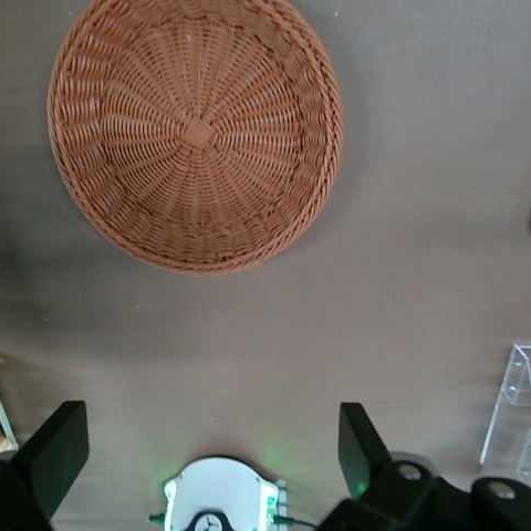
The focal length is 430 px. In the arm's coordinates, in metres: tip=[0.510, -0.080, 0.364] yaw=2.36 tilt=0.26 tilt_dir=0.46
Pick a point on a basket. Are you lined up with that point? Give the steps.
Basket: at (195, 110)
Where the gripper would land: (262, 193)
Error right in the image ≈ -0.070 m
Error up in the image ≈ 0.089 m
Image right, in the arm's axes = (cos(yaw), sin(yaw)) = (cos(2.36), sin(2.36)) = (-0.710, 0.704)
Image up, in the arm's axes = (-sin(yaw), cos(yaw)) = (-0.704, -0.710)
Move = error right · image right + error up · image up = -0.070 · (-0.710, 0.704) + 0.089 · (-0.704, -0.710) = (-0.013, -0.112) m
Target = tip + move = (0.510, -0.080) + (-0.013, -0.112) = (0.497, -0.192) m
Length of the move = √((-0.013)² + (-0.112)²) = 0.113 m
Lined up (within 0.02 m)? 0.113 ≥ 0.02, so no
